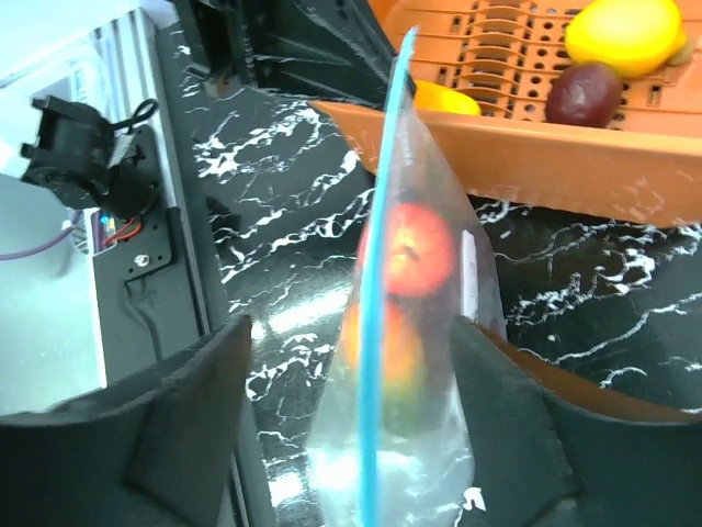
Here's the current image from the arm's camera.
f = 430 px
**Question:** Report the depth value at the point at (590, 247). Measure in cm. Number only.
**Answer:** 38.4

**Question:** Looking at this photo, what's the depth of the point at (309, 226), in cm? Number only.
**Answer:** 46.0

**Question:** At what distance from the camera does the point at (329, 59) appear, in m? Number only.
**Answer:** 0.202

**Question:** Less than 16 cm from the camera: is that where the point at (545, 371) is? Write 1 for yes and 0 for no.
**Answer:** 1

